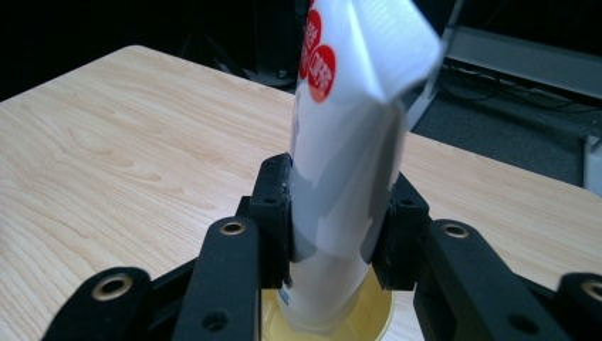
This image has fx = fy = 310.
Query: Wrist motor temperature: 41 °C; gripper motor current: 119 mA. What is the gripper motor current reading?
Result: The gripper motor current is 119 mA.
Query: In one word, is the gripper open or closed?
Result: Closed
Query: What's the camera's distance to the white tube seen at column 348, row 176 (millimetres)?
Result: 64 mm
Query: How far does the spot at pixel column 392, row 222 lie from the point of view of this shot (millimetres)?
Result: 78 mm
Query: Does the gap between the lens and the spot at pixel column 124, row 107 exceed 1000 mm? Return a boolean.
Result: False
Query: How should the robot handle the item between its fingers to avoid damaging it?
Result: Grip gently, without squeezing hard.
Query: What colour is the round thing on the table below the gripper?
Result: Pale yellow.
